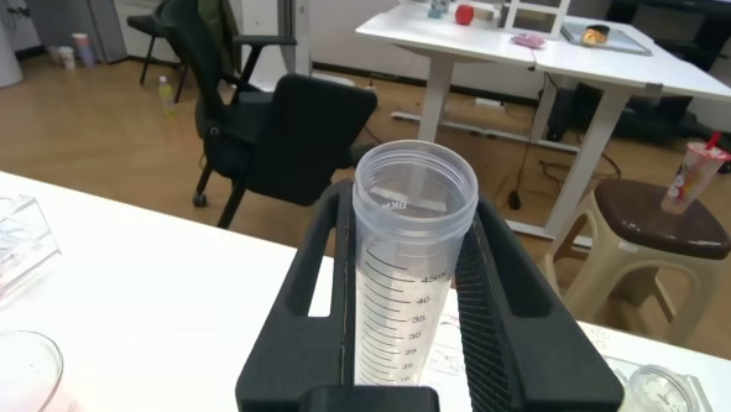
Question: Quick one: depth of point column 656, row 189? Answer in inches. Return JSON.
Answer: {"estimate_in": 44.6}

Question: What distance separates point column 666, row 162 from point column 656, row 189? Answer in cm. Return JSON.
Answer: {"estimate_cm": 163.5}

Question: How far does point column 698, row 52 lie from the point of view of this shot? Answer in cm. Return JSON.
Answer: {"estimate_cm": 232.1}

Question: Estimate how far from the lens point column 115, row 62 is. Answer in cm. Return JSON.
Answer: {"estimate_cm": 293.7}

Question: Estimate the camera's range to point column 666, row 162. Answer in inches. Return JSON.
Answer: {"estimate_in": 94.7}

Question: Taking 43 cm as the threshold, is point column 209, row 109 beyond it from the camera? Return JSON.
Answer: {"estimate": true}

